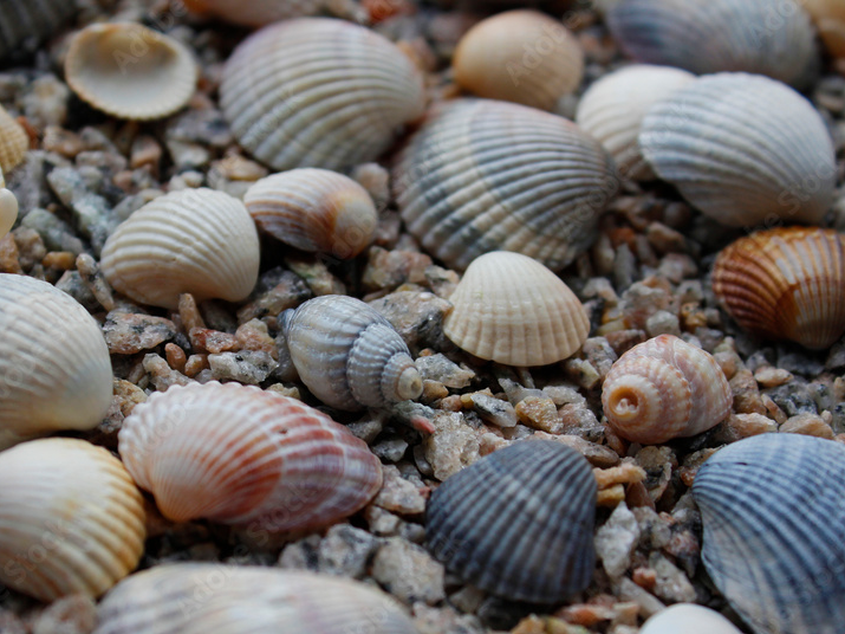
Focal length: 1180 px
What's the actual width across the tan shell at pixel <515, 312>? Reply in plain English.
About 0.016 meters.
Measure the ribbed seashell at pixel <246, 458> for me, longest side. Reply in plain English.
That's around 0.026 meters.
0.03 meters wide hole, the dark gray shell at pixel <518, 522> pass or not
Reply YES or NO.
YES
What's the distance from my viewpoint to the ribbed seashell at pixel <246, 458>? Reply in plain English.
Close to 0.115 meters.
